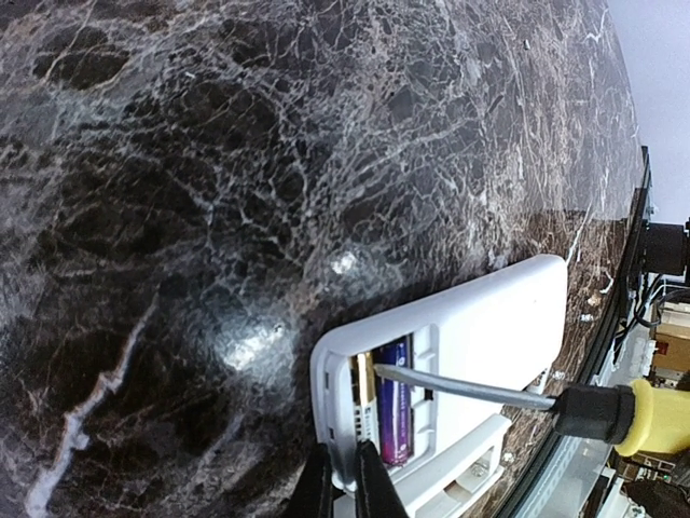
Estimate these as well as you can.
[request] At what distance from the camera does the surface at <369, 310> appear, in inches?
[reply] Approximately 4.2in
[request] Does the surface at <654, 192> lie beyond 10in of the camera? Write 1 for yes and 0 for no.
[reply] 1
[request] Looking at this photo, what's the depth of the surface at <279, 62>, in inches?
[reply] Approximately 3.2in
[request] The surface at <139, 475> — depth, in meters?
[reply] Approximately 0.070m
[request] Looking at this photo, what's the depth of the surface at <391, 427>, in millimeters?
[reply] Approximately 99mm
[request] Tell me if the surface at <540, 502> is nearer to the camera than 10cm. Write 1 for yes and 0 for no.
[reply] 0
